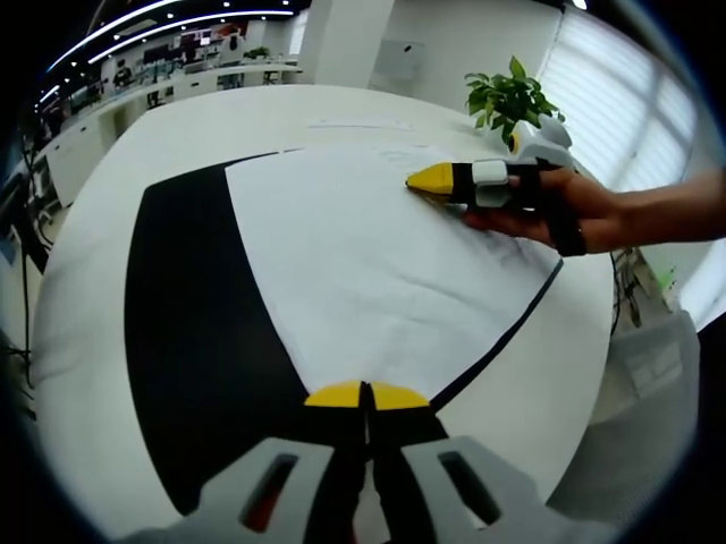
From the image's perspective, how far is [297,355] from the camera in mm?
124

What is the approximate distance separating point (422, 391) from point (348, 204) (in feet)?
0.555

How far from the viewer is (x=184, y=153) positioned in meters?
0.241

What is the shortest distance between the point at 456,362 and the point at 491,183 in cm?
15.0

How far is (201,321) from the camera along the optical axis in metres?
0.122

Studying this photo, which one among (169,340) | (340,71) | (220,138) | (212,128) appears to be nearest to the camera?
(169,340)

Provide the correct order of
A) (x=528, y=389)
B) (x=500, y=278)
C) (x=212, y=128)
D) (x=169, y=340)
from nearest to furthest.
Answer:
(x=169, y=340) → (x=528, y=389) → (x=500, y=278) → (x=212, y=128)

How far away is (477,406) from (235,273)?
0.187 meters

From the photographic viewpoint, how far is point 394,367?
0.130m

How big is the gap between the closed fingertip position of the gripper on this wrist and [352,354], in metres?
0.022

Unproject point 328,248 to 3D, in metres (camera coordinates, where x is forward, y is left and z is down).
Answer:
(0.178, 0.028, -0.017)

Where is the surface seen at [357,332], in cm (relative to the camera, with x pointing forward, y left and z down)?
(14.0, 0.5, 3.6)

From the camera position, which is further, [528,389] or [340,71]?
[340,71]

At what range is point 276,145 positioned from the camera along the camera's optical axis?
286 mm

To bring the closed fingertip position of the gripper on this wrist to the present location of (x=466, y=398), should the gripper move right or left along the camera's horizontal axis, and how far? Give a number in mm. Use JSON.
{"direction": "right", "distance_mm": 62}

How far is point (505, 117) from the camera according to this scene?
58.5 centimetres

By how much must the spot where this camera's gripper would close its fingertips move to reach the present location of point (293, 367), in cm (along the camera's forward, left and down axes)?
(0.6, 4.4, -0.5)

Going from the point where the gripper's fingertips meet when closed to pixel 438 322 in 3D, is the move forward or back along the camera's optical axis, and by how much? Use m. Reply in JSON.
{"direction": "forward", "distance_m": 0.039}

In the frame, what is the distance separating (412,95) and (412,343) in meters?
3.402

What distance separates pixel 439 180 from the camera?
20.4 cm

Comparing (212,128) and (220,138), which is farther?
(212,128)

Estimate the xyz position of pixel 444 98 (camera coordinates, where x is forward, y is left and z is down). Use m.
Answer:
(2.186, -0.936, -2.073)

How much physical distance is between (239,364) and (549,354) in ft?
0.821

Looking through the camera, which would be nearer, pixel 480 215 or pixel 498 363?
pixel 498 363

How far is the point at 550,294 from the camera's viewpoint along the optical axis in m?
0.221

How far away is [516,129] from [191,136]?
48.2 centimetres

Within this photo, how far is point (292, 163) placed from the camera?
0.824 feet
